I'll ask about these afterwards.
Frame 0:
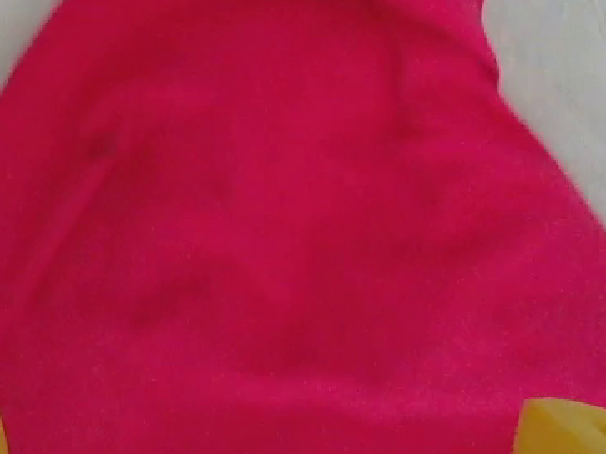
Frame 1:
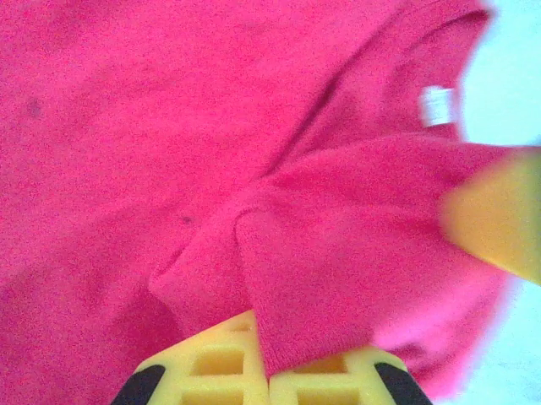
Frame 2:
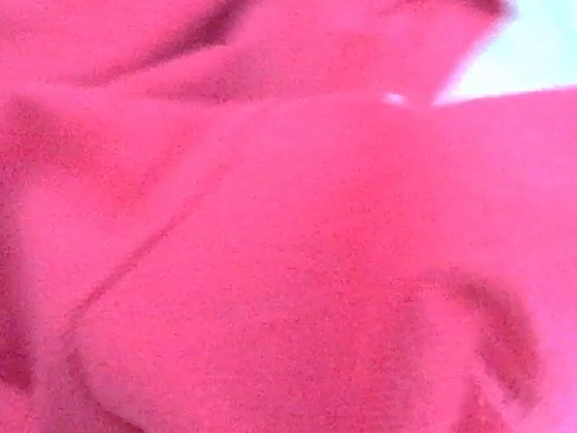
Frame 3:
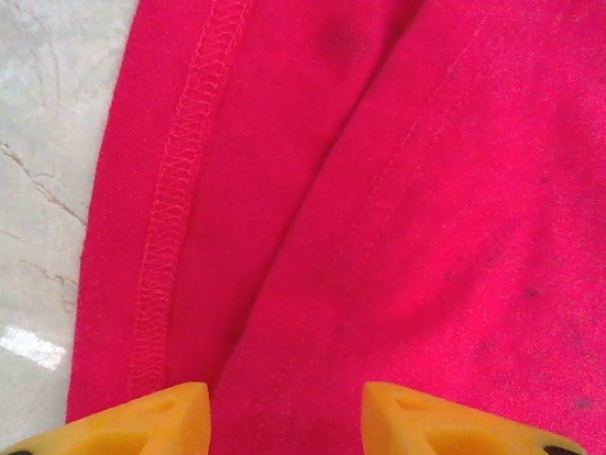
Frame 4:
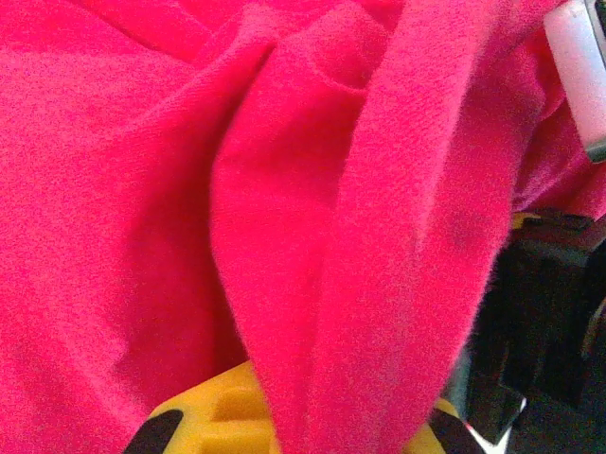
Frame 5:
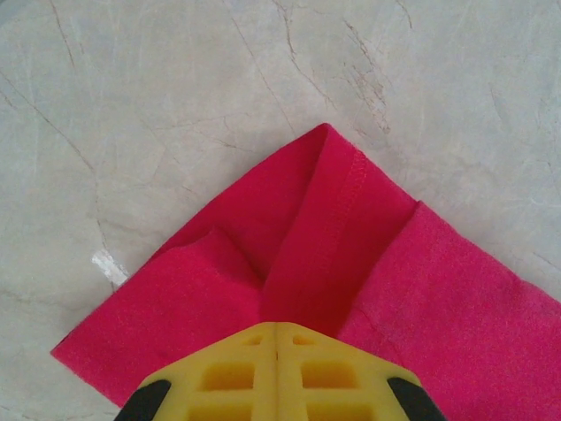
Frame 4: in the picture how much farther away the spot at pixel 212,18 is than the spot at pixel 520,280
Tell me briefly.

Close to 4.0 centimetres.

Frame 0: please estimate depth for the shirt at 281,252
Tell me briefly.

I'd say 24.9 centimetres.

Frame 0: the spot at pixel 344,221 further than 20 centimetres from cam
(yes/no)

yes

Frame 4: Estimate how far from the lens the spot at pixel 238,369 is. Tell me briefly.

Around 7.7 centimetres.

